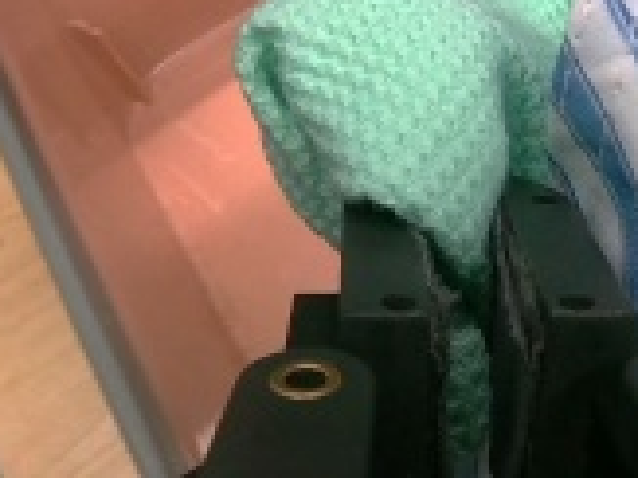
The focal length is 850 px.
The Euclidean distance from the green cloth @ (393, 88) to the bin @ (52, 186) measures 9.9 cm.
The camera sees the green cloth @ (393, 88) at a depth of 9.4 cm.
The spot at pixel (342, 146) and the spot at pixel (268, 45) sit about 1.6 cm from each other.
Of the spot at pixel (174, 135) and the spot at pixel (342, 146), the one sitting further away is the spot at pixel (174, 135).
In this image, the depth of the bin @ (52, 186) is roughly 17.3 cm.
